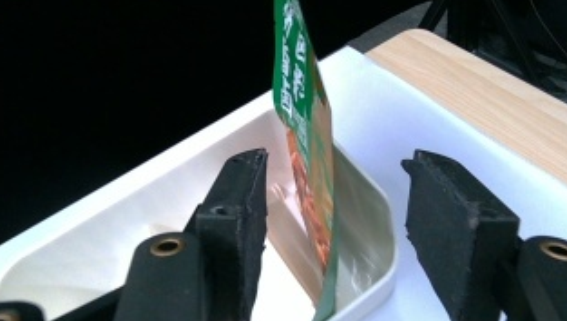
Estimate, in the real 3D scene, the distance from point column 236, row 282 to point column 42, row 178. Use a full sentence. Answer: The Euclidean distance from point column 236, row 282 to point column 42, row 178 measures 1214mm.
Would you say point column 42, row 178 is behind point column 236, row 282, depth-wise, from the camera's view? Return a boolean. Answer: True
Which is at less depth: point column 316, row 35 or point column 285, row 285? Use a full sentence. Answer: Point column 316, row 35 and point column 285, row 285 differ in depth, and the closer of them is point column 285, row 285.
